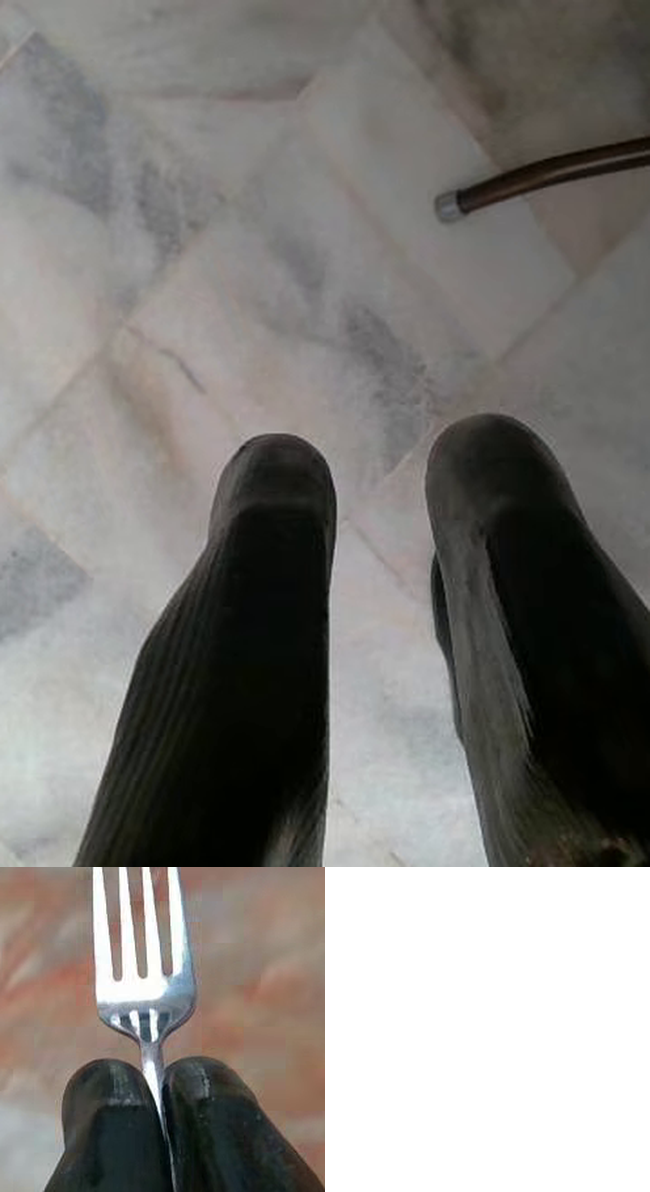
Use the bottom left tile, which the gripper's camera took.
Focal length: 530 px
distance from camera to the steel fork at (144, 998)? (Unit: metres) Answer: 0.120 metres
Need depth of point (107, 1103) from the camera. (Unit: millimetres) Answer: 80 millimetres
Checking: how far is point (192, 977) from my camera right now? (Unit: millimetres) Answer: 124 millimetres
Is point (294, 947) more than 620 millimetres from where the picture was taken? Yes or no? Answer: no
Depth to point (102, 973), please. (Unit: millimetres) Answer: 125 millimetres
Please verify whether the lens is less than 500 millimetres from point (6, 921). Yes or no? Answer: yes
